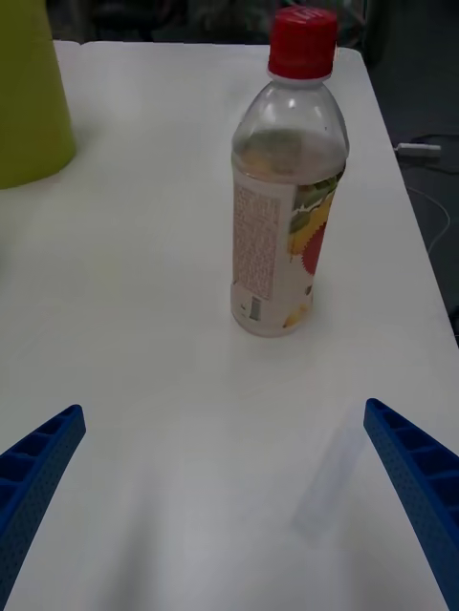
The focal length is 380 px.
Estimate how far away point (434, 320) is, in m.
0.319
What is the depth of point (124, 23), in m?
2.104
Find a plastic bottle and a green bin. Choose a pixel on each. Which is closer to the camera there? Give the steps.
Plastic bottle: pixel (287, 205), depth: about 21.3 cm
Green bin: pixel (29, 91), depth: about 39.8 cm
Comparison: 21.3 < 39.8
Closer to the camera: plastic bottle
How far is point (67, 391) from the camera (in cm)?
27.8
